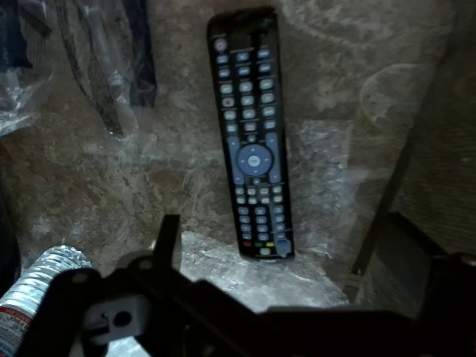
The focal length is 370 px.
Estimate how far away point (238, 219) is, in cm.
28.7
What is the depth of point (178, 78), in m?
0.29
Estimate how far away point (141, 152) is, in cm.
33.4
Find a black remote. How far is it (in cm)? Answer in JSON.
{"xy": [242, 30], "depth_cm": 22.8}
